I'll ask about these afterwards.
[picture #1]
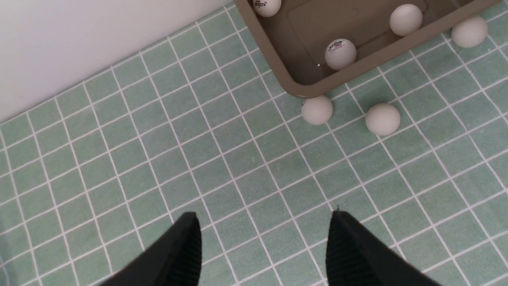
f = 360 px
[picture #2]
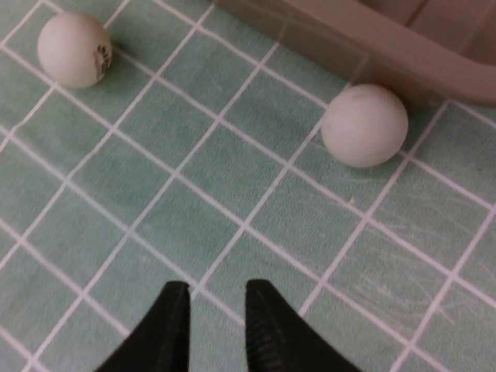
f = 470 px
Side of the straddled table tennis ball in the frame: right.
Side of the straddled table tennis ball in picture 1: right.
